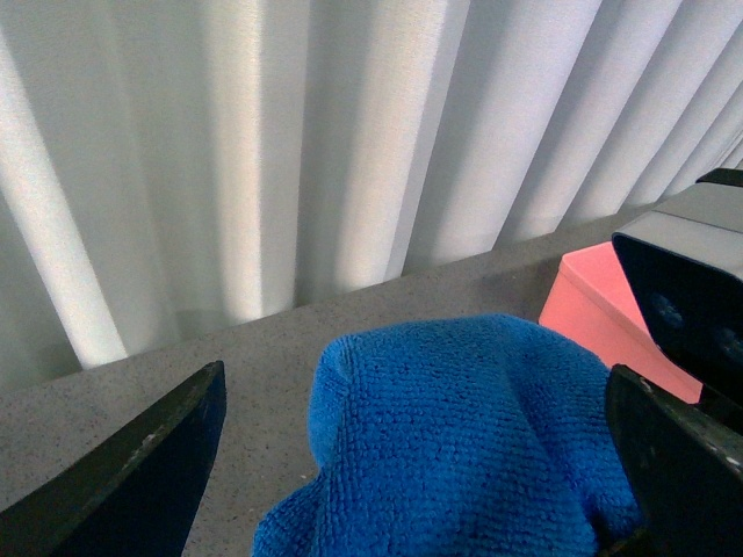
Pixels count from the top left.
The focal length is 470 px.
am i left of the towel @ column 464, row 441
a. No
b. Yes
b
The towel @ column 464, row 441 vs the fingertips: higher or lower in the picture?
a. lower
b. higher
a
